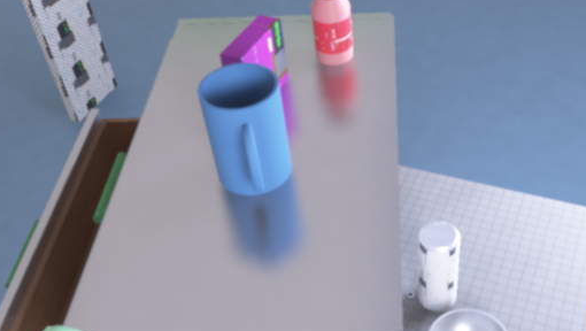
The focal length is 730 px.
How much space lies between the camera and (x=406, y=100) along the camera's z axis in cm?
286.3

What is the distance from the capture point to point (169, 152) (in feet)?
2.58

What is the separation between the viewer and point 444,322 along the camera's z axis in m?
0.96

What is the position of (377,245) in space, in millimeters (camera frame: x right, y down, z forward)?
(76, 72, 657)

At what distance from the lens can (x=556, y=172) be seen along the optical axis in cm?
247.3

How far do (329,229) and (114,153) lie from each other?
20.60 inches

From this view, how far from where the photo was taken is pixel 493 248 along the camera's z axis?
1080 mm

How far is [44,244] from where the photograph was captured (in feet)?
2.96

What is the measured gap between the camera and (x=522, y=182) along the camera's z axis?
245.9 centimetres

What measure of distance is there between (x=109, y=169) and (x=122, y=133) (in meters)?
0.05

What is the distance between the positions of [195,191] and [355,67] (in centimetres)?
25.6

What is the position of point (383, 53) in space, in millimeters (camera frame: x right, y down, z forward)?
(109, -135, 883)

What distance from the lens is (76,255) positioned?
38.14 inches

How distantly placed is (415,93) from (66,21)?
1334 mm
